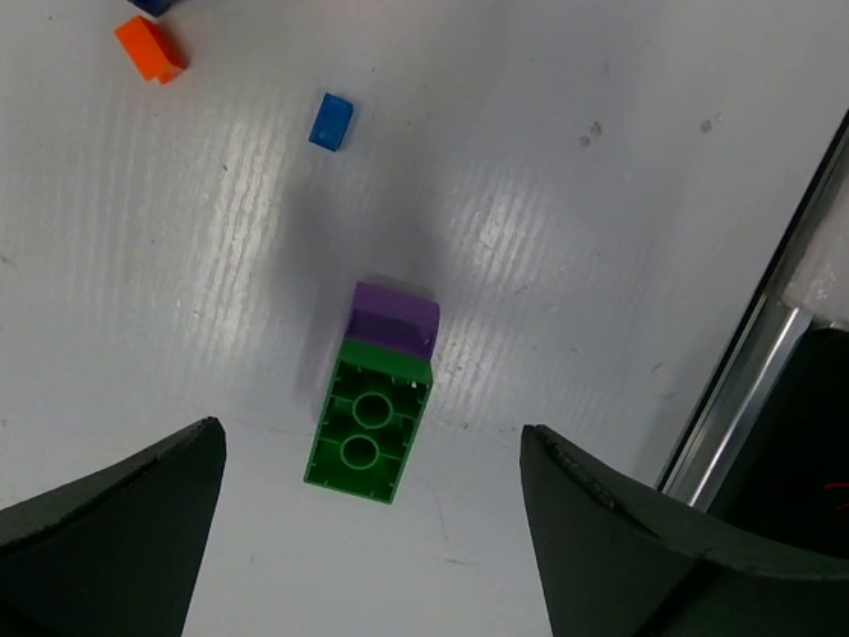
Q1. Does the distance between the purple brick at (391,320) and the gripper's forward line stay within 10 mm?
(A) No
(B) Yes
A1. A

Q2. Is advancing the gripper 50 mm too little to take its fingertips up to the green brick at (374,406)?
(A) No
(B) Yes
A2. A

Q3. Is the green brick at (374,406) sitting within 50 mm of the gripper's centerline?
(A) Yes
(B) No
A3. A

